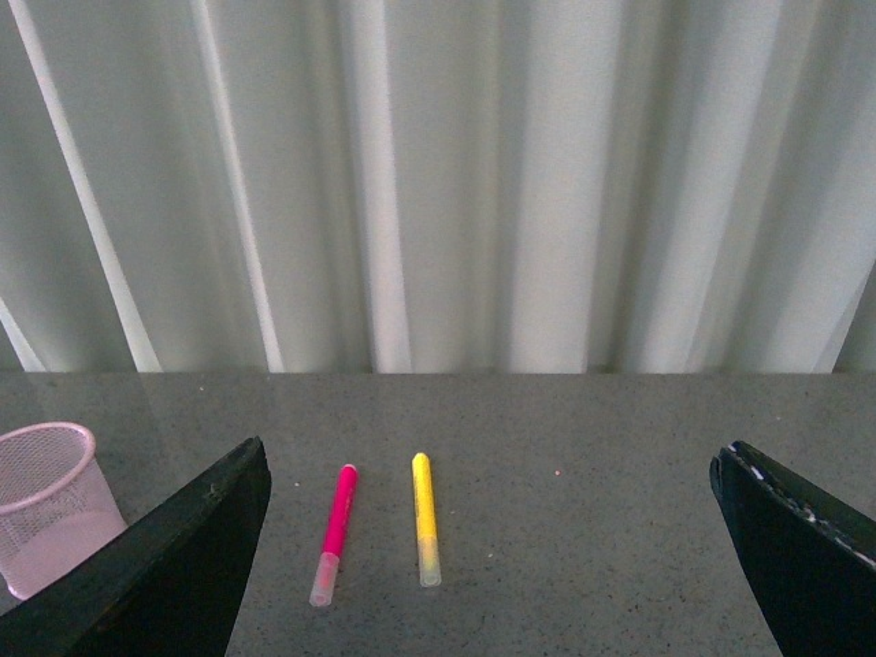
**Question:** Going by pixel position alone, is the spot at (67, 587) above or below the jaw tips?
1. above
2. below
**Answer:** 2

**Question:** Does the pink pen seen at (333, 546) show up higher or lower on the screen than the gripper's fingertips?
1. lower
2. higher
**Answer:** 1

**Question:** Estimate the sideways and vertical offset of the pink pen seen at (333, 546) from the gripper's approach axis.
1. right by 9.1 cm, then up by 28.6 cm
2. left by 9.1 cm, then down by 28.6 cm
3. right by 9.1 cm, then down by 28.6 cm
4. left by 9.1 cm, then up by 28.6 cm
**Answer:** 2

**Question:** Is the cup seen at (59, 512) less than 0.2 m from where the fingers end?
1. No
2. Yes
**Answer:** 1

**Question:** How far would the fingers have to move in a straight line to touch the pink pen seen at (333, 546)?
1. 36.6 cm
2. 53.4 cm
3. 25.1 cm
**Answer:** 1

